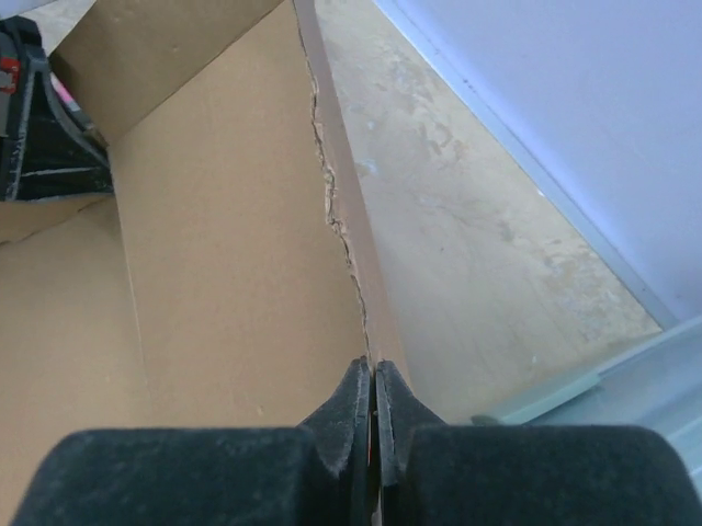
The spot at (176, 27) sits 11 inches from the camera.
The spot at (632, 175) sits 18 inches from the camera.
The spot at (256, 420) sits 10 inches from the camera.
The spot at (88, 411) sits 14 inches from the camera.
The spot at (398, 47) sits 21 inches from the camera.
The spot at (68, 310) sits 15 inches from the camera.
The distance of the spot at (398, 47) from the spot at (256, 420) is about 18 inches.
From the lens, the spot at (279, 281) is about 10 inches away.
